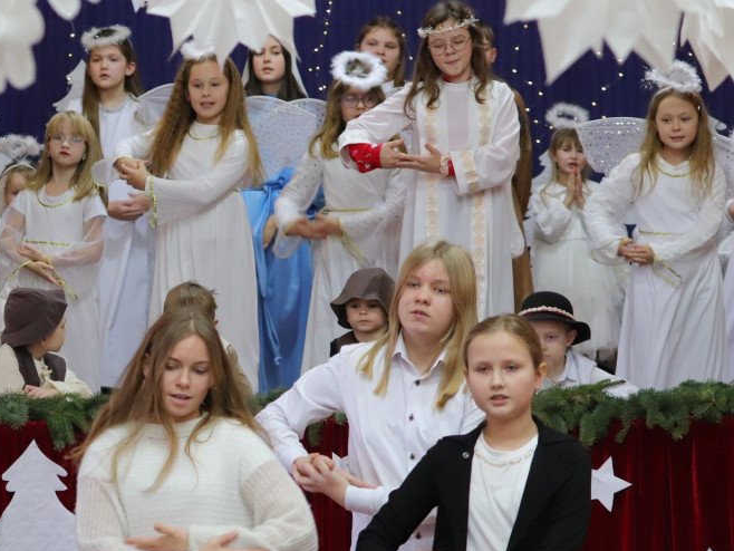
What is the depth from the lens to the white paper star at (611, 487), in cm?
1089.1
